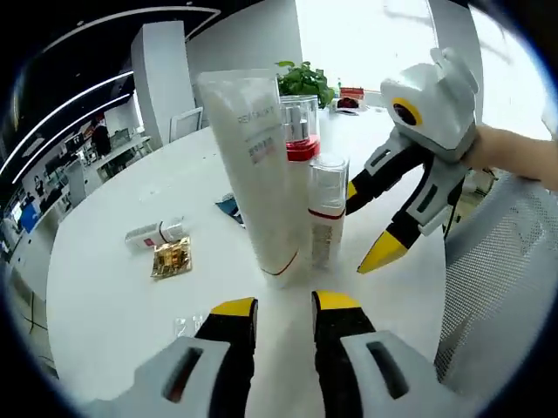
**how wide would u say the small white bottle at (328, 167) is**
2.9 cm

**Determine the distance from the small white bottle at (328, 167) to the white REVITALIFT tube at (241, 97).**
7.4 cm

